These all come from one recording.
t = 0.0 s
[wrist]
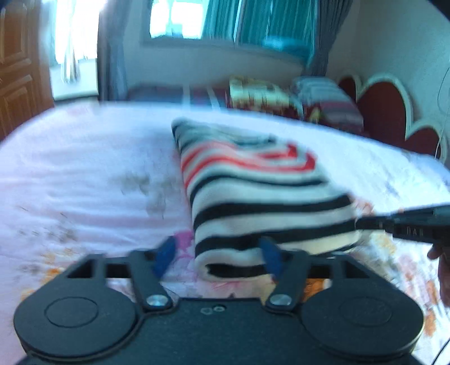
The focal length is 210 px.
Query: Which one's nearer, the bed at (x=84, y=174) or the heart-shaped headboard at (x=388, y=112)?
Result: the bed
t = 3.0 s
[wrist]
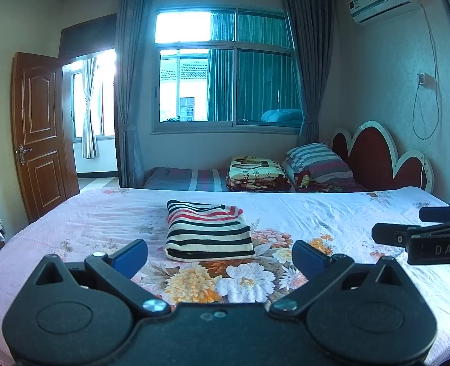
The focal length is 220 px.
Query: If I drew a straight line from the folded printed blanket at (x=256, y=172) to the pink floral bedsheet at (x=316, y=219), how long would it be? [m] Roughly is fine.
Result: 1.0 meters
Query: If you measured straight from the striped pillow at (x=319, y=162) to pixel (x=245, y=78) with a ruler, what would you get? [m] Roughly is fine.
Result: 1.2 meters
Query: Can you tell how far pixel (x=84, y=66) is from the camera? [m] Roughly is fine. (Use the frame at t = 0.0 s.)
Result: 2.2 meters
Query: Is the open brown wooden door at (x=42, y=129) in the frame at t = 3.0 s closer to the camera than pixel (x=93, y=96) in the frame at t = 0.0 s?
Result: yes
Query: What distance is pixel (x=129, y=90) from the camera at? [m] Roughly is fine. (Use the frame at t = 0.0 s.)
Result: 1.5 meters
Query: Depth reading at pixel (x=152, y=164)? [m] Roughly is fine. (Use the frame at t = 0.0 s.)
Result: 0.3 meters
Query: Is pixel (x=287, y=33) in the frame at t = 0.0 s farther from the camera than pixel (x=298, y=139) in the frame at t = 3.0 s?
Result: no
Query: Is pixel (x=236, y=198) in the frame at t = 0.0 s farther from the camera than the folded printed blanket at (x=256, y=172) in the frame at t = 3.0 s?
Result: no
